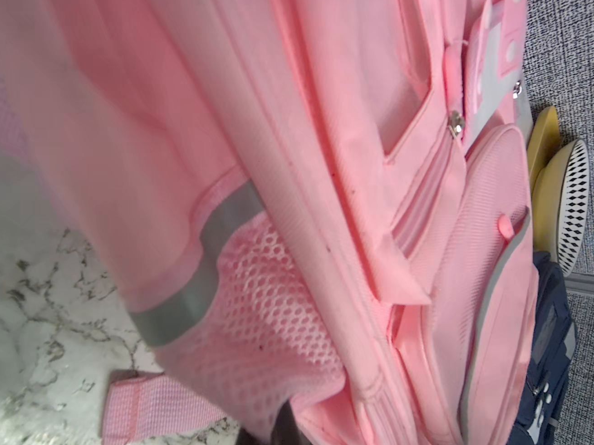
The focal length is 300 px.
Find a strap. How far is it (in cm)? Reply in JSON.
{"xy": [151, 408], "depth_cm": 13.7}
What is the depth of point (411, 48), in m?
0.141
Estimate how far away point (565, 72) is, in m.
0.426
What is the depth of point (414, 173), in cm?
13.4
